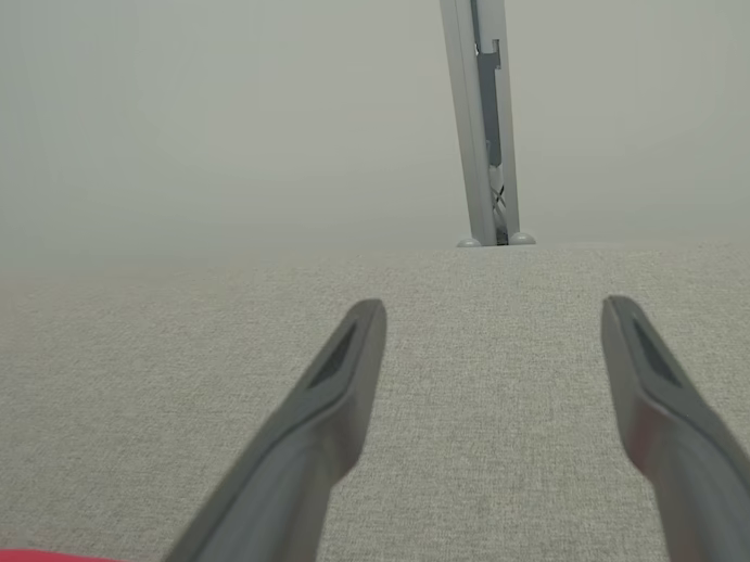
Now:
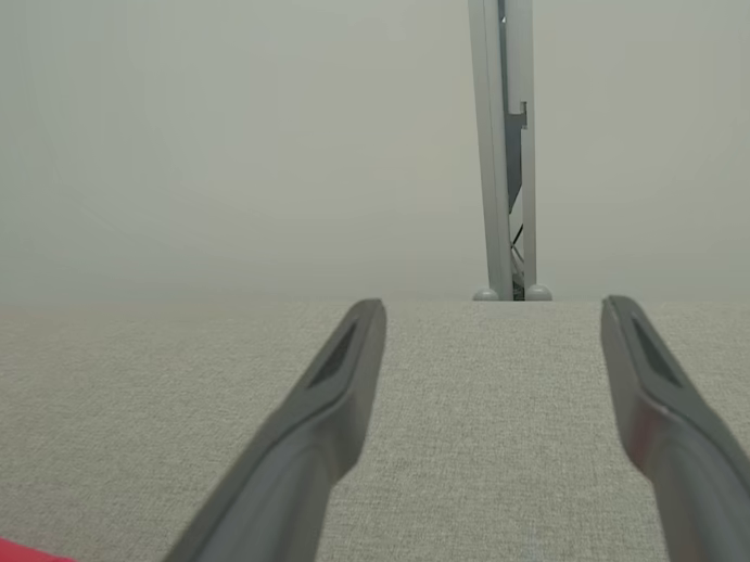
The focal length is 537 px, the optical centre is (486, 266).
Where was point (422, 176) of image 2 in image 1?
[396, 123]
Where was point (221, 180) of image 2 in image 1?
[191, 137]
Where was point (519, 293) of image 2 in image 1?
[503, 239]
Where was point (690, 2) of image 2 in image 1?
out of view
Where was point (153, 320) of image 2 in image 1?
[121, 280]
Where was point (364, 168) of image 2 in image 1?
[335, 118]
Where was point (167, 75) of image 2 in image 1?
[125, 28]
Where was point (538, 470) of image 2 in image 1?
[495, 408]
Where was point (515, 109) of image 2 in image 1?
[487, 48]
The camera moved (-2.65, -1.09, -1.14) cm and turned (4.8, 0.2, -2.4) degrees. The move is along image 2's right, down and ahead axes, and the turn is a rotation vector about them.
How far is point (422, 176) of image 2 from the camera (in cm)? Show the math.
In image 1: (396, 123)
Lens distortion: small
With the camera's turn undone = (396, 123) rotated by (-4.8, -0.2, 2.4) degrees = (401, 167)
Parallax in x = 401 - 422 = -21 px
Pixels from centre = 401 - 486 = -85 px
Depth = (focal length · move right - pixels from centre · move ahead) / parallax = (537 · (-2.65) - (-85) · (-1.14)) / (-21) = (-1423.05 - 96.9) / (-21) = -1519.95 / (-21) = 72.4 cm
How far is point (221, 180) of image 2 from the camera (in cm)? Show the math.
In image 1: (191, 137)
Lens distortion: small
With the camera's turn undone = (191, 137) rotated by (-4.8, -0.2, 2.4) degrees = (198, 172)
Parallax in x = 198 - 221 = -23 px
Pixels from centre = 198 - 486 = -288 px
Depth = (focal length · move right - pixels from centre · move ahead) / parallax = (537 · (-2.65) - (-288) · (-1.14)) / (-23) = (-1423.05 - 328.32) / (-23) = -1751.37 / (-23) = 76.1 cm
